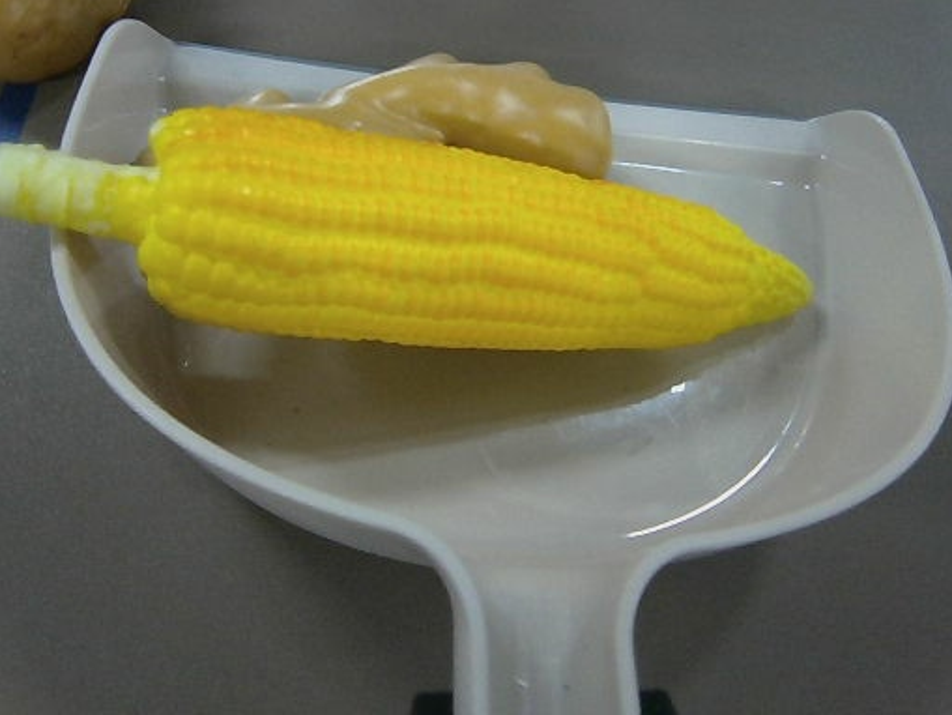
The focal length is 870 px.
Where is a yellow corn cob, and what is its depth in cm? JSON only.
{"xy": [272, 223], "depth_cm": 18.2}
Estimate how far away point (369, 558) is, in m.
0.22
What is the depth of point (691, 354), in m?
0.25
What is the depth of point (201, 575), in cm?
21.5
